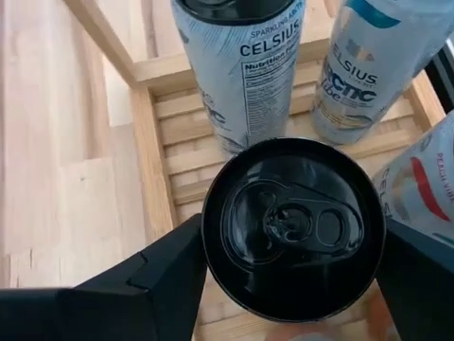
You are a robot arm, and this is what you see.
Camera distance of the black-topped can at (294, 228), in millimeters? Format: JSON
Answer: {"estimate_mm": 95}
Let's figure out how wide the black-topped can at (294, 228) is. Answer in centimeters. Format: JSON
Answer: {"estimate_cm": 5.5}
